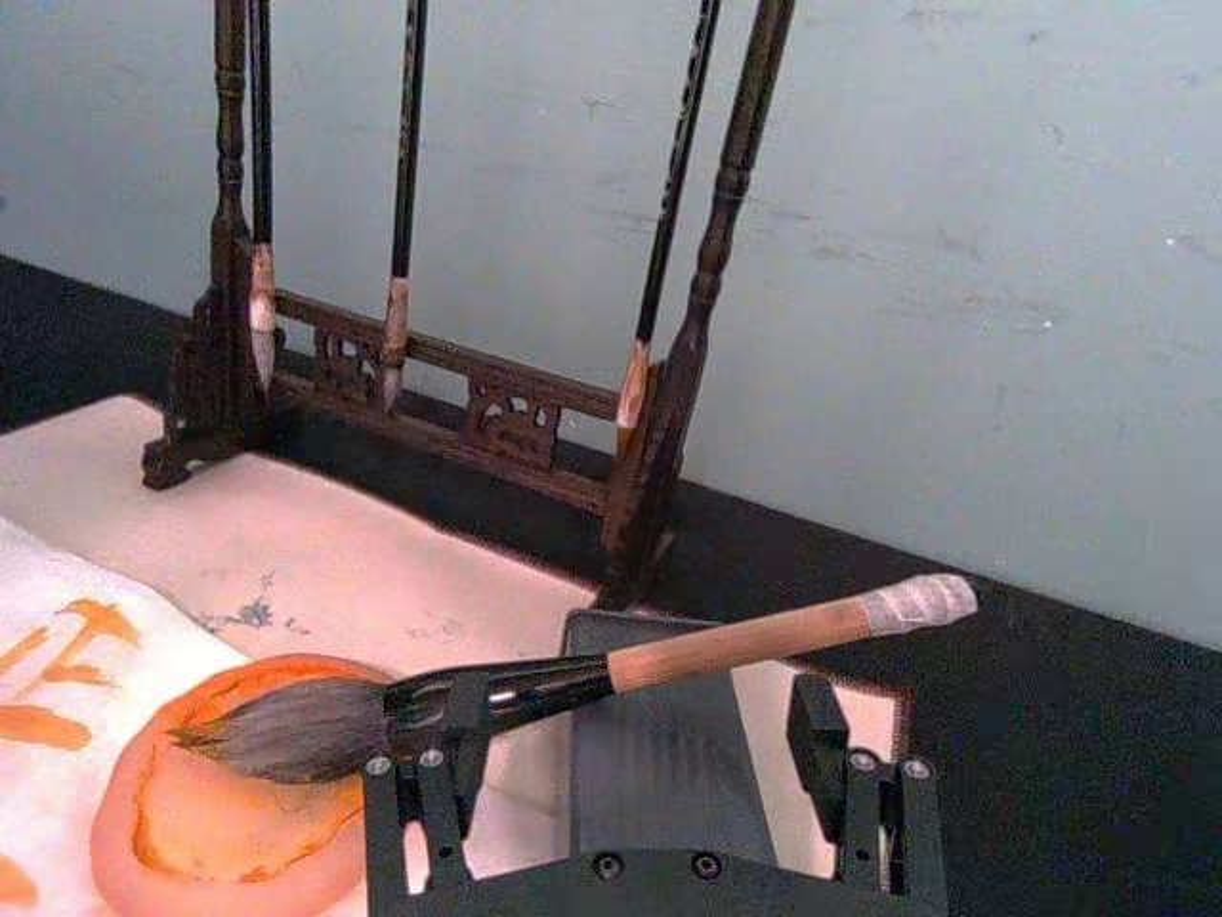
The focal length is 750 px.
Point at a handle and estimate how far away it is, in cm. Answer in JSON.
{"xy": [936, 600], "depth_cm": 22.6}
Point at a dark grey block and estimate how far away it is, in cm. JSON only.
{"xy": [659, 755], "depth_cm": 23.1}
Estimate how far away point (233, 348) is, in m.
0.402
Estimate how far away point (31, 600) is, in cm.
29.9
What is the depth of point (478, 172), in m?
0.497
